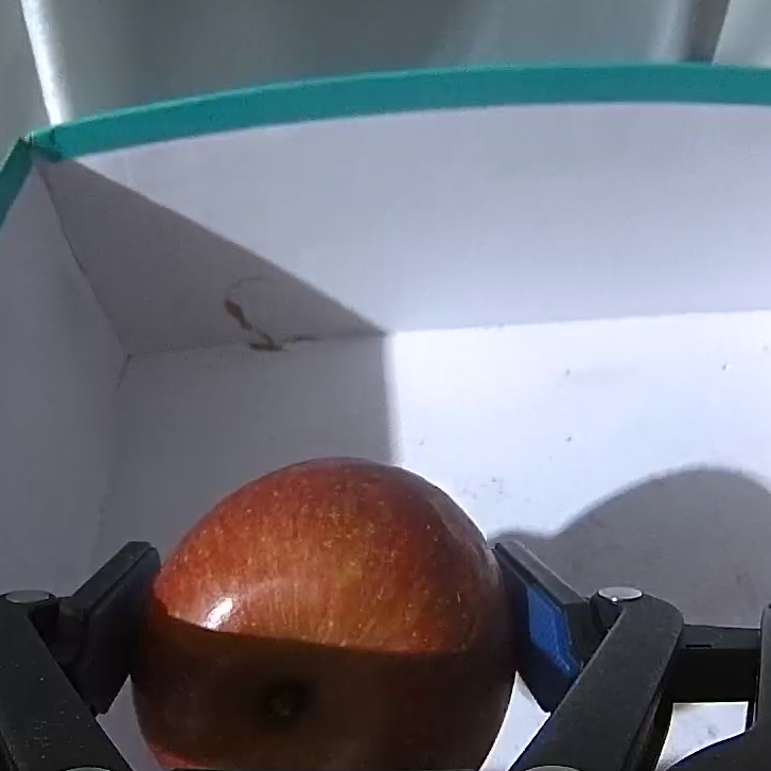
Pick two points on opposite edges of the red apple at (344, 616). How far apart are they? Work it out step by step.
True span: about 5.4 cm
Endpoints: (145, 616), (508, 616)
Apparent span = 508 - 145 = 363 px
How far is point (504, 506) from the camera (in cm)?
24.2
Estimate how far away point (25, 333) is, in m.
0.224
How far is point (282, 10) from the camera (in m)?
0.312
